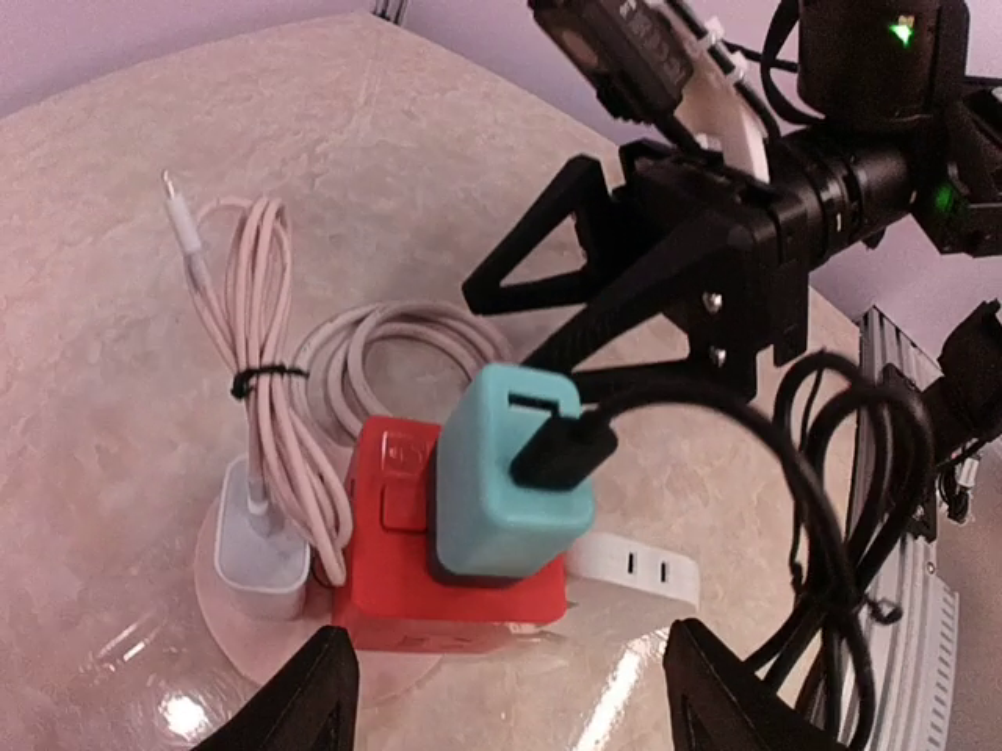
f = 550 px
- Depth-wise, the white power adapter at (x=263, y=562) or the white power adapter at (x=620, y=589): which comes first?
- The white power adapter at (x=263, y=562).
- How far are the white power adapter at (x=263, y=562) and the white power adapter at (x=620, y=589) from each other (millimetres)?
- 105 mm.
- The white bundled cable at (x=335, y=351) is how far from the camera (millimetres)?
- 270 mm.
